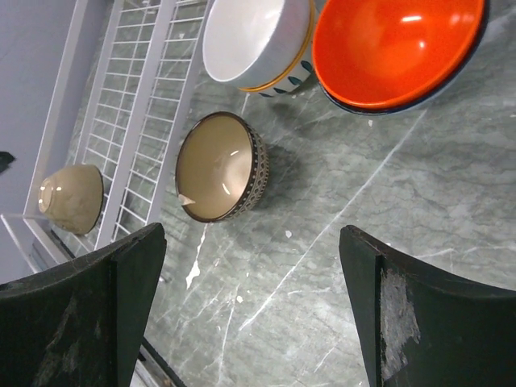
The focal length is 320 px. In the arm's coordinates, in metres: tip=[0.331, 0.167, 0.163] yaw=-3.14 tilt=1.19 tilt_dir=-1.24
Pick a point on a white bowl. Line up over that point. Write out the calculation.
White bowl: pixel (253, 39)
Going straight down, the gripper lands at: (373, 238)
Error right in the picture ~ -0.071 m
Error up in the picture ~ 0.176 m
Picture right, in the arm's axes = (cos(yaw), sin(yaw)) = (cos(-3.14), sin(-3.14)) = (-1.000, -0.002)
Picture up, in the arm's axes = (-sin(yaw), cos(yaw)) = (0.002, -1.000)
Move = error right * picture right + error up * picture up = -0.071 * (-1.000, -0.002) + 0.176 * (0.002, -1.000) = (0.071, -0.176) m
Target = tip + move = (0.331, 0.167) + (0.071, -0.176) = (0.402, -0.009) m
Distance to move = sqrt(0.071**2 + (-0.176)**2) = 0.190 m
Lined up before the move (within 0.02 m)? 0.190 >= 0.02, so no
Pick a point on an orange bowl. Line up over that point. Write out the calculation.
Orange bowl: pixel (384, 52)
Going straight down, the gripper lands at: (373, 238)
Error right in the picture ~ 0.031 m
Error up in the picture ~ 0.142 m
Picture right, in the arm's axes = (cos(yaw), sin(yaw)) = (cos(-3.14), sin(-3.14)) = (-1.000, -0.002)
Picture up, in the arm's axes = (-sin(yaw), cos(yaw)) = (0.002, -1.000)
Move = error right * picture right + error up * picture up = 0.031 * (-1.000, -0.002) + 0.142 * (0.002, -1.000) = (-0.031, -0.142) m
Target = tip + move = (0.331, 0.167) + (-0.031, -0.142) = (0.300, 0.025) m
Distance to move = sqrt((-0.031)**2 + (-0.142)**2) = 0.145 m
Lined up before the move (within 0.02 m)? 0.145 >= 0.02, so no
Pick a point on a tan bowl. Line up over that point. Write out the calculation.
Tan bowl: pixel (222, 160)
Going straight down, the gripper lands at: (373, 238)
Error right in the picture ~ -0.161 m
Error up in the picture ~ 0.092 m
Picture right, in the arm's axes = (cos(yaw), sin(yaw)) = (cos(-3.14), sin(-3.14)) = (-1.000, -0.002)
Picture up, in the arm's axes = (-sin(yaw), cos(yaw)) = (0.002, -1.000)
Move = error right * picture right + error up * picture up = -0.161 * (-1.000, -0.002) + 0.092 * (0.002, -1.000) = (0.161, -0.092) m
Target = tip + move = (0.331, 0.167) + (0.161, -0.092) = (0.492, 0.075) m
Distance to move = sqrt(0.161**2 + (-0.092)**2) = 0.185 m
Lined up before the move (within 0.02 m)? 0.185 >= 0.02, so no
